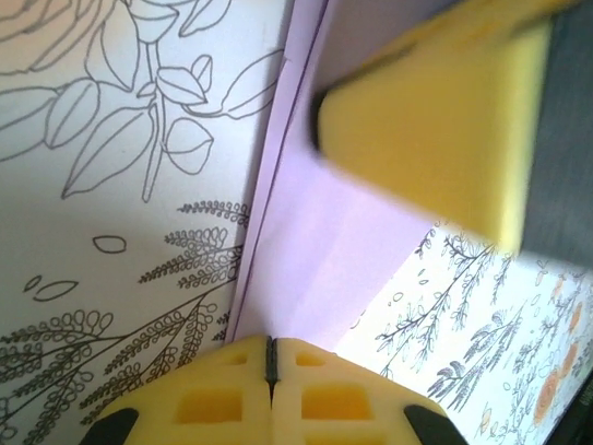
1. From the fingertips, how would one move along the gripper's axes to arrive at the lilac paper @ (x=331, y=238), in m? Format: JSON Positive means right and up and forward.
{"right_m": 0.015, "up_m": 0.020, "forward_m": 0.019}
